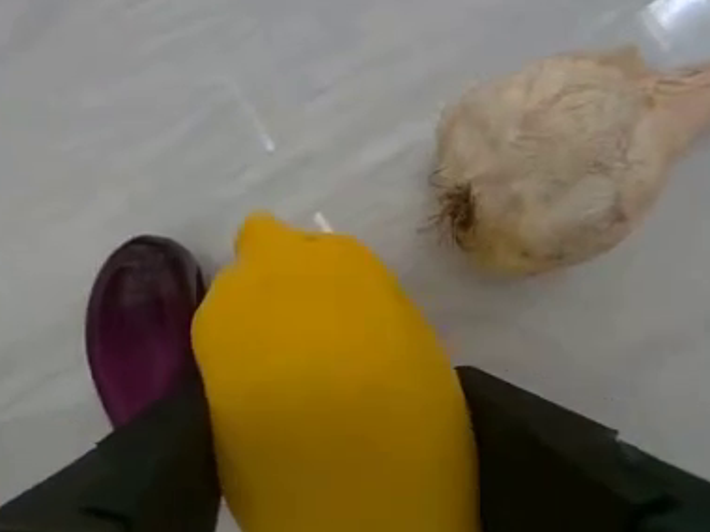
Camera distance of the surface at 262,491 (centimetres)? It's roughly 9 centimetres from the lens.
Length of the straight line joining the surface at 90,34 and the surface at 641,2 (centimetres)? It's about 13 centimetres.
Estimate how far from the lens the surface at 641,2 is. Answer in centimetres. 15 centimetres or so.
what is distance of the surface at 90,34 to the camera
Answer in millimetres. Around 142 millimetres.
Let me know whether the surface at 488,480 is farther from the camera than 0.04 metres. yes
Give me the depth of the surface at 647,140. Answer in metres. Looks like 0.11 metres.
